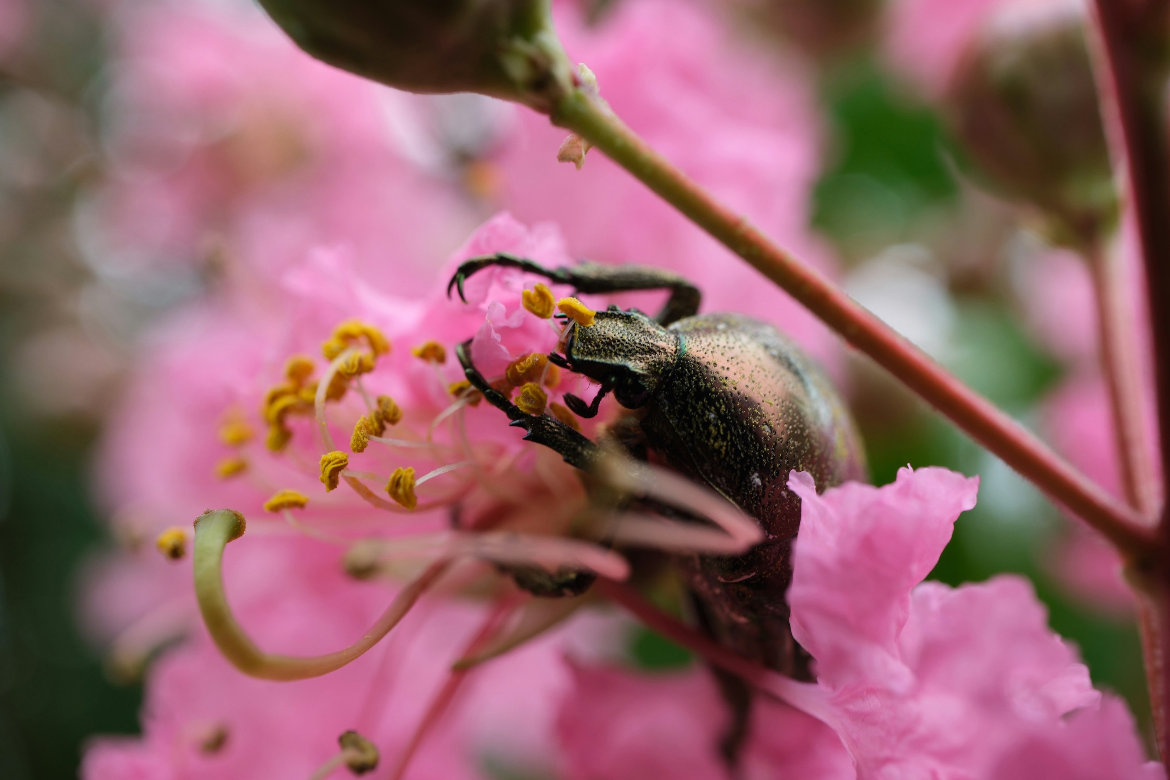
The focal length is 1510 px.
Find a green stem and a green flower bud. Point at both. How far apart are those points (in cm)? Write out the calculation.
Green stem: at (860, 329), depth ≈ 5.7 cm
Green flower bud: at (1037, 121), depth ≈ 7.7 cm
Gap across the image ≈ 1.7 cm
Depth gap = 7.7 - 5.7 = 2.0 cm
Total distance = √(gap across the image² + depth gap²) = √(1.7² + 2.0²) = 2.6 cm
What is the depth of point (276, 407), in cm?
6.7
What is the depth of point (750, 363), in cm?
5.9
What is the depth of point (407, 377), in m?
0.066
